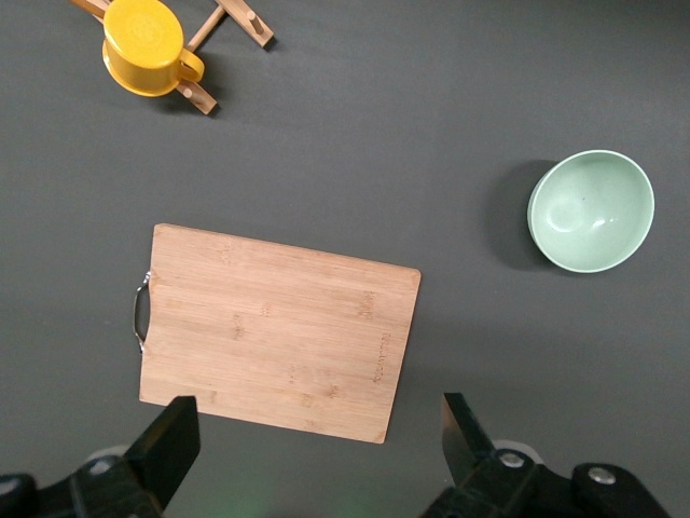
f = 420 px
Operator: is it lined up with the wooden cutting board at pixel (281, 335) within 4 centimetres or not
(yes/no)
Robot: no
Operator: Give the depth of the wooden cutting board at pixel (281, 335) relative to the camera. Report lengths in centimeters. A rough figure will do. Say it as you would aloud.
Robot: fifty-three centimetres
